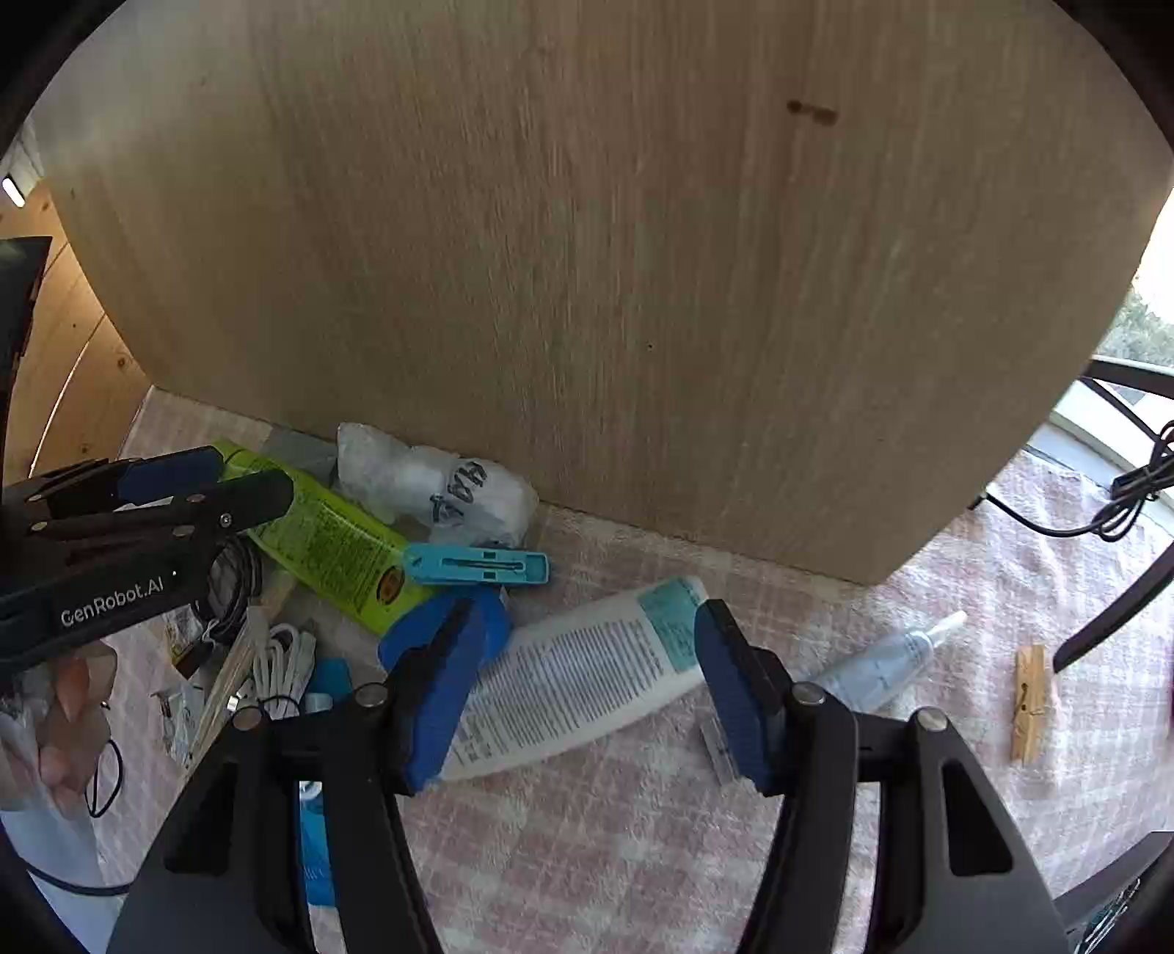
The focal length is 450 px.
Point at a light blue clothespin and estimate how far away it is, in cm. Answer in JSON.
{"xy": [425, 561], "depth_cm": 15.9}
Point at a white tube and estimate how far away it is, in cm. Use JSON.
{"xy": [572, 677], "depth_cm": 14.0}
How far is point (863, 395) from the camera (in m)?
0.088
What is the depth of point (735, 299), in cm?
8.2
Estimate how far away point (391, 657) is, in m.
0.141
